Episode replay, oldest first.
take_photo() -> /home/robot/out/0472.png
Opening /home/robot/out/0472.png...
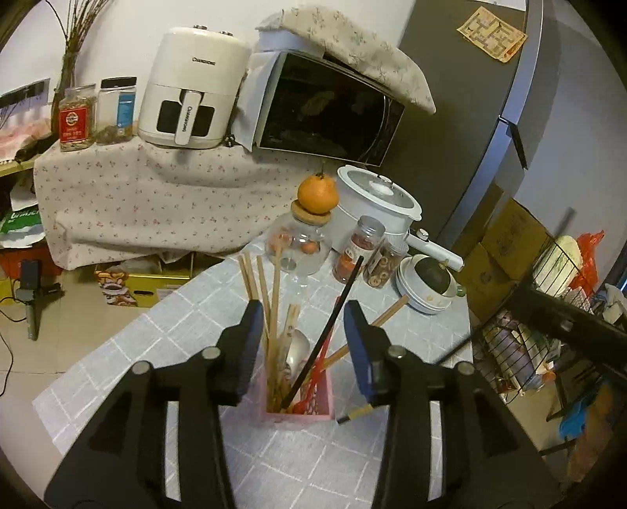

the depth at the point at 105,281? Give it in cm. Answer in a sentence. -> The depth is 45.2 cm.
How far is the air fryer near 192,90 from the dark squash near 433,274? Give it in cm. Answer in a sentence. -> The distance is about 66.6 cm.
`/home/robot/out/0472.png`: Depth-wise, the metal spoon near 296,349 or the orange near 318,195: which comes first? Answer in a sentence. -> Pretty sure it's the metal spoon.
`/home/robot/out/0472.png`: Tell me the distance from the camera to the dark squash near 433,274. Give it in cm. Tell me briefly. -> Looks like 48.4 cm.
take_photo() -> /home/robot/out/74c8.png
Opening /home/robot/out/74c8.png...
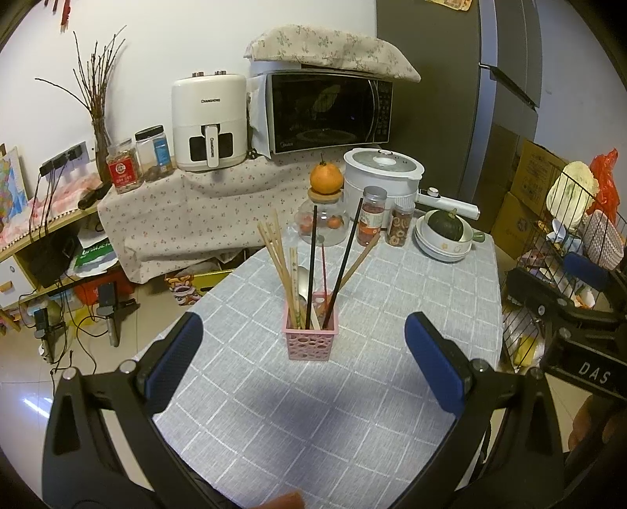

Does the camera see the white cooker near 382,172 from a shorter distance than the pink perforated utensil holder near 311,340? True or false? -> False
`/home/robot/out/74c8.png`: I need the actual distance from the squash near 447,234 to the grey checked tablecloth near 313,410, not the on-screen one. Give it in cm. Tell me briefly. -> Approximately 48.3 cm.
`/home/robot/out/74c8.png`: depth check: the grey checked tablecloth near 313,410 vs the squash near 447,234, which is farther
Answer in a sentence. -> The squash is further away.
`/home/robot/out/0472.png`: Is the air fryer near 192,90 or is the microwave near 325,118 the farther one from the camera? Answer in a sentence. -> It would be the microwave.
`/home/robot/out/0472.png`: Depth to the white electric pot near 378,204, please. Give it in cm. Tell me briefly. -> Maybe 47.7 cm.
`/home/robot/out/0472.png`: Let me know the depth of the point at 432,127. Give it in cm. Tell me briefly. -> 72.5 cm, roughly.
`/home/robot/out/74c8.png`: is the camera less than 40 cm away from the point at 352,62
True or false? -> False
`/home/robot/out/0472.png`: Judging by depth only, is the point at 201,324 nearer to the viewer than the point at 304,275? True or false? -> True
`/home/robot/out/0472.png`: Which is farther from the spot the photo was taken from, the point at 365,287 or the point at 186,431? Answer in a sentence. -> The point at 365,287 is further away.
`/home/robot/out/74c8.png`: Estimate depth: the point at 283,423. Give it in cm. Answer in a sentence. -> It's about 28.3 cm away.
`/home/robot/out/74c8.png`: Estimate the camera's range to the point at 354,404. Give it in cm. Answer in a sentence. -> That's 30.5 cm.
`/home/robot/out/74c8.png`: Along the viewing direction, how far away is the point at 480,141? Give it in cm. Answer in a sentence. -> It's about 59.7 cm away.
